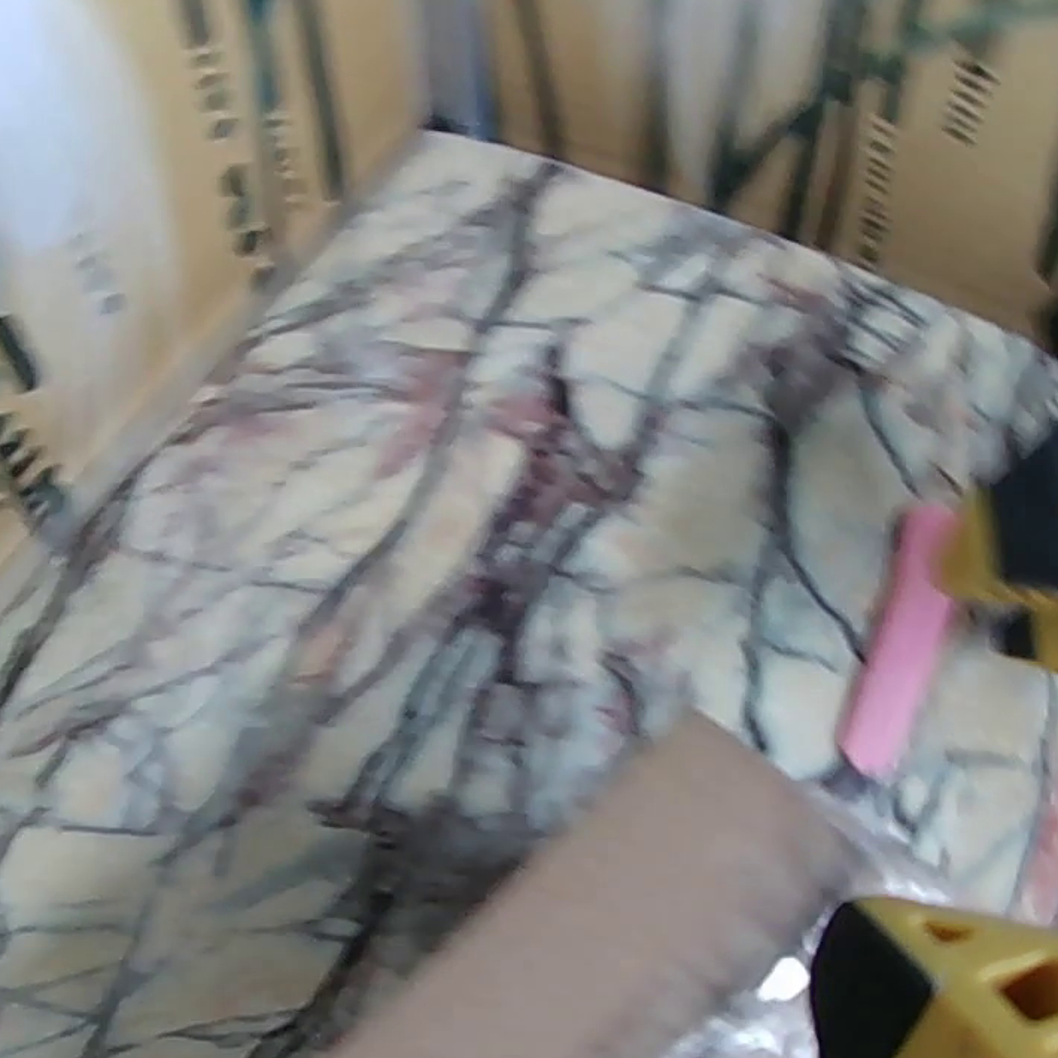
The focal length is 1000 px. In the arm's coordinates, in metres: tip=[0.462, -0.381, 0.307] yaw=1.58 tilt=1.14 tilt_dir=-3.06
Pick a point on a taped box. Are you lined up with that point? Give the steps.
Taped box: at (569, 908)
Going straight down, the gripper lands at: (434, 1042)
Error right in the image: about 0.032 m
Error up in the image: about 0.031 m
Image right, in the arm's axes = (cos(yaw), sin(yaw)) = (cos(1.58), sin(1.58)) = (-0.009, 1.000)
Image up, in the arm's axes = (-sin(yaw), cos(yaw)) = (-1.000, -0.009)
Move = error right * image right + error up * image up = 0.032 * (-0.009, 1.000) + 0.031 * (-1.000, -0.009) = (-0.031, 0.032) m
New position = tip + move = (0.462, -0.381) + (-0.031, 0.032) = (0.431, -0.349) m
Distance to move = sqrt((-0.031)^2 + 0.032^2) = 0.045 m
Lined up (within 0.02 m)? 0.045 >= 0.02, so no
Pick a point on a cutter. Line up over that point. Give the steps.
Cutter: at (900, 638)
Going straight down, the gripper lands at: (434, 1042)
Error right in the image: about 0.211 m
Error up in the image: about 0.166 m
Image right, in the arm's axes = (cos(yaw), sin(yaw)) = (cos(1.58), sin(1.58)) = (-0.009, 1.000)
Image up, in the arm's axes = (-sin(yaw), cos(yaw)) = (-1.000, -0.009)
Move = error right * image right + error up * image up = 0.211 * (-0.009, 1.000) + 0.166 * (-1.000, -0.009) = (-0.168, 0.210) m
New position = tip + move = (0.462, -0.381) + (-0.168, 0.210) = (0.294, -0.171) m
Distance to move = sqrt((-0.168)^2 + 0.210^2) = 0.269 m
Lined up already (within 0.02 m)? 0.269 >= 0.02, so no
